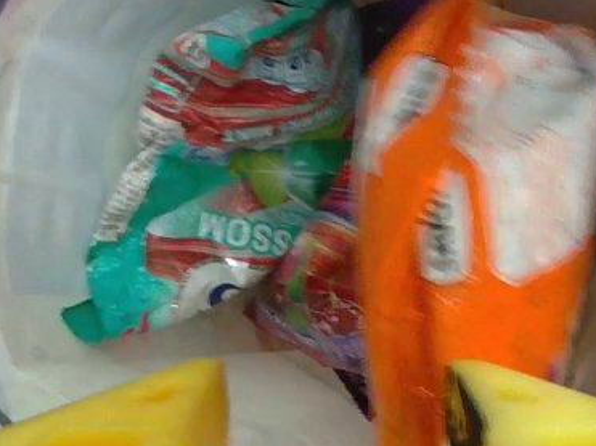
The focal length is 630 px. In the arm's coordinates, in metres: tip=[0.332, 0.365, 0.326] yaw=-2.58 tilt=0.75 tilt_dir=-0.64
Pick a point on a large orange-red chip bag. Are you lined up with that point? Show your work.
Large orange-red chip bag: pixel (473, 249)
Spot straight below the gripper: (413, 359)
Offset right in the picture ≈ 0.015 m
Offset up in the picture ≈ 0.026 m
Picture right, in the arm's axes = (cos(yaw), sin(yaw)) = (cos(-2.58), sin(-2.58)) = (-0.846, -0.533)
Picture up, in the arm's axes = (-sin(yaw), cos(yaw)) = (0.533, -0.846)
Move = offset right · picture right + offset up · picture up = 0.015 · (-0.846, -0.533) + 0.026 · (0.533, -0.846) = (0.001, -0.030) m
Goal = tip + move = (0.332, 0.365) + (0.001, -0.030) = (0.333, 0.335) m
Distance to move = √(0.001² + (-0.030)²) = 0.030 m
Lined up (within 0.02 m)? 0.030 ≥ 0.02, so no
